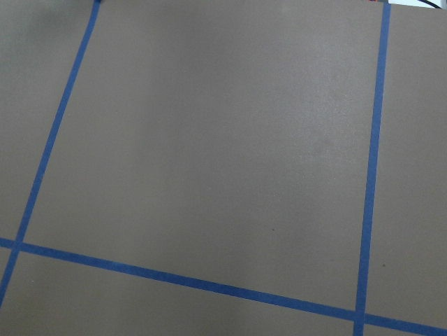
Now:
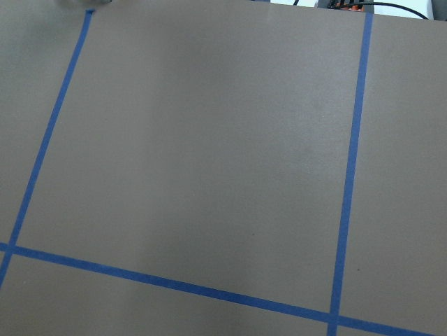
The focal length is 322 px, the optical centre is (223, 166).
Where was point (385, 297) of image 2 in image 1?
[411, 293]
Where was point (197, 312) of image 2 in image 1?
[215, 311]
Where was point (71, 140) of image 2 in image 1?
[80, 132]
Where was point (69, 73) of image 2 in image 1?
[77, 64]
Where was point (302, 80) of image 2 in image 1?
[320, 71]
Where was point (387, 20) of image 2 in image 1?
[406, 10]
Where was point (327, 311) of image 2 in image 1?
[353, 308]
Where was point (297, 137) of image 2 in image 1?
[317, 129]
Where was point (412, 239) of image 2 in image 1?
[438, 234]
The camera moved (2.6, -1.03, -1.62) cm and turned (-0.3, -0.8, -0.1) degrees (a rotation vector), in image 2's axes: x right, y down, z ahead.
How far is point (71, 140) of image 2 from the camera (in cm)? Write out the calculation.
Same point in image 1: (80, 132)
Lens distortion: small
Without the rotation = (80, 132) rotated by (0.3, 0.8, 0.1) degrees = (85, 130)
Parallax in x = 85 - 71 = 14 px
Pixels from centre = 85 - 223 = -138 px
Depth = (focal length * move right - pixels from centre * move ahead) / parallax = (322 * 2.6 - (-138) * (-1.62)) / 14 = (837.2 - 223.56) / 14 = 613.64 / 14 = 43.8 cm
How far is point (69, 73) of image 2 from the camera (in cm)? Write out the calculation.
Same point in image 1: (77, 64)
Lens distortion: small
Without the rotation = (77, 64) rotated by (0.3, 0.8, 0.1) degrees = (82, 63)
Parallax in x = 82 - 69 = 13 px
Pixels from centre = 82 - 223 = -141 px
Depth = (focal length * move right - pixels from centre * move ahead) / parallax = (322 * 2.6 - (-141) * (-1.62)) / 13 = (837.2 - 228.42) / 13 = 608.78 / 13 = 46.8 cm
